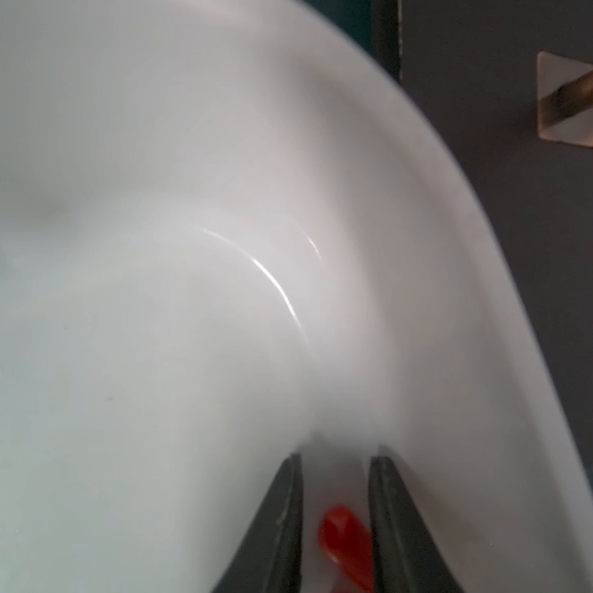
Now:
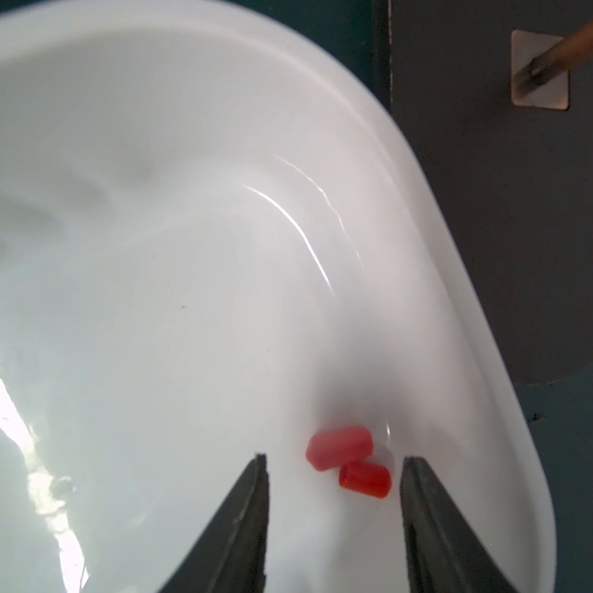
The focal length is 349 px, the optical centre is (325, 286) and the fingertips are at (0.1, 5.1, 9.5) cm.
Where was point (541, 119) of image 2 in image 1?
[568, 157]
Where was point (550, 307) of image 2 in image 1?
[580, 376]
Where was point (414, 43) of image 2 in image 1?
[432, 55]
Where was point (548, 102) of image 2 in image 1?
[575, 138]
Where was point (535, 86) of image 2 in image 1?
[561, 118]
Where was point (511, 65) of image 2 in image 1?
[536, 92]
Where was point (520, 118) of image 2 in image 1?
[547, 154]
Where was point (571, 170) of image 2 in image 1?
out of view
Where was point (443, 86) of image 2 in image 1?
[464, 110]
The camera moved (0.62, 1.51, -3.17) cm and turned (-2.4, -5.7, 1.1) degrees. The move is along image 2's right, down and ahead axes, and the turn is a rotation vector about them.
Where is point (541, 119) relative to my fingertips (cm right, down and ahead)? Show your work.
Same point in image 1: (568, 157)
Lens distortion: small
With the camera's turn undone = (568, 157) rotated by (2.4, 5.7, -1.1) degrees = (626, 123)
Disparity in x = 626 - 541 = 85 px
Pixels from centre = 626 - 325 = 301 px
Depth = (focal length * move right - pixels from centre * move ahead) / disparity = (349 * 0.62 - 301 * (-3.17)) / 85 = (216.38 - (-954.17)) / 85 = 1170.55 / 85 = 13.8 cm
Right of the camera: about 8.6 cm
Down from the camera: about -6.2 cm
From the fingertips = (right, down, depth) - fingertips = (8.6, -6.2, 13.8) - (0.1, 5.1, 9.5) = (8.5, -11.3, 4.3) cm
Would closing now pinch that exact spot? no
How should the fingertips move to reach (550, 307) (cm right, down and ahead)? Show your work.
Same point in image 1: (580, 376)
Lens distortion: small
With the camera's turn undone = (580, 376) rotated by (2.4, 5.7, -1.1) degrees = (636, 362)
Disparity in x = 636 - 550 = 86 px
Pixels from centre = 636 - 325 = 311 px
Depth = (focal length * move right - pixels from centre * move ahead) / disparity = (349 * 0.62 - 311 * (-3.17)) / 86 = (216.38 - (-985.87)) / 86 = 1202.25 / 86 = 14.0 cm
Right of the camera = (x - centre x) * depth / focal length = (550 - 325) * 14.0 / 349 = 9.0 cm
Down from the camera = (y - centre y) * depth / focal length = (307 - 286) * 14.0 / 349 = 0.8 cm
From the fingertips = (right, down, depth) - fingertips = (9.0, 0.8, 14.0) - (0.1, 5.1, 9.5) = (8.9, -4.3, 4.5) cm
Would closing now pinch that exact spot? no
